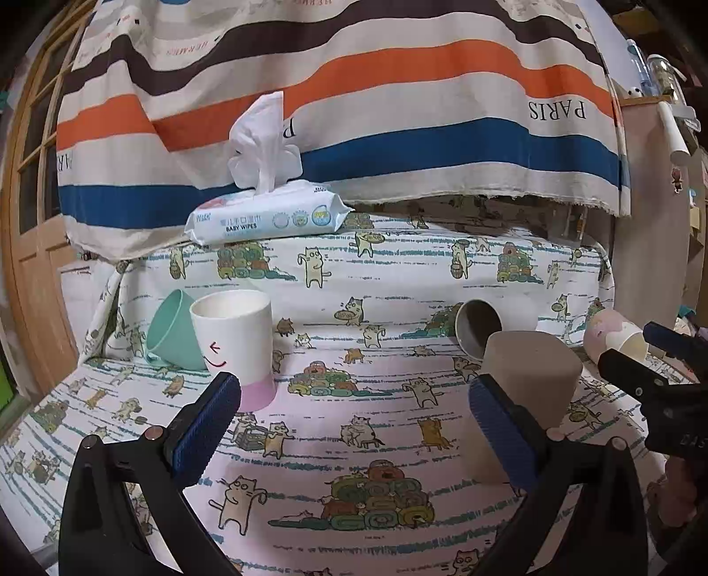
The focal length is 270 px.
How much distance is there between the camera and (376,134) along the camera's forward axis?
0.343m

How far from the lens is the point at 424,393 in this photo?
0.887 ft

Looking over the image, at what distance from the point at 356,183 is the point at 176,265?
0.292 m

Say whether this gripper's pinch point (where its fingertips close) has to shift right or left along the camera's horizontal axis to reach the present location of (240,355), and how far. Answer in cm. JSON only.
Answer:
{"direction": "left", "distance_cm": 9.5}

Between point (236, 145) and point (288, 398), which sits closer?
point (288, 398)

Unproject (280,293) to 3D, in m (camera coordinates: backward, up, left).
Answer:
(-0.343, 0.003, 0.092)

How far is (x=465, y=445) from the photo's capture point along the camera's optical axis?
18.5 cm

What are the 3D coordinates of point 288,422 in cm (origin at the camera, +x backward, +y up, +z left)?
(-22.8, -11.6, 5.9)

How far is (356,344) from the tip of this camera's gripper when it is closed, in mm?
248

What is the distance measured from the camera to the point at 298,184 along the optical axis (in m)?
0.348

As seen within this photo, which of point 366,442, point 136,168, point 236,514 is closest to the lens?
point 236,514

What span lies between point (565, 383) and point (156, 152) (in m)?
0.507

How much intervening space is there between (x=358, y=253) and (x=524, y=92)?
0.387 metres

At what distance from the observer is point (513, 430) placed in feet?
0.223

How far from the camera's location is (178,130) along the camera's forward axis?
0.286 metres

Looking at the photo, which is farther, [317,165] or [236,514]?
[317,165]

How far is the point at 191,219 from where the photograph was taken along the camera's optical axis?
0.973ft

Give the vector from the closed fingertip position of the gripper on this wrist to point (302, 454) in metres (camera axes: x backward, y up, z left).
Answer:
(-0.061, -0.094, 0.041)

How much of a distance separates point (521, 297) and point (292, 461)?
1.154 ft

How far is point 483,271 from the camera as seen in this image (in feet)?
1.156

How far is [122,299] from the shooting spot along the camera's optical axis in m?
0.295

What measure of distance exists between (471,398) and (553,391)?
7.5cm

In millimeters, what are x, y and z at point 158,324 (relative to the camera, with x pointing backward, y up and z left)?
(-300, -39, 264)

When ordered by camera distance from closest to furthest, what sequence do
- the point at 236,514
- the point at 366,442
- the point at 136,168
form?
the point at 236,514 → the point at 366,442 → the point at 136,168

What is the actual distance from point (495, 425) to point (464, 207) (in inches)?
19.72

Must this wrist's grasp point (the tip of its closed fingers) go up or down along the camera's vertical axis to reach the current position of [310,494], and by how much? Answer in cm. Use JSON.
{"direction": "down", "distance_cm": 10.6}
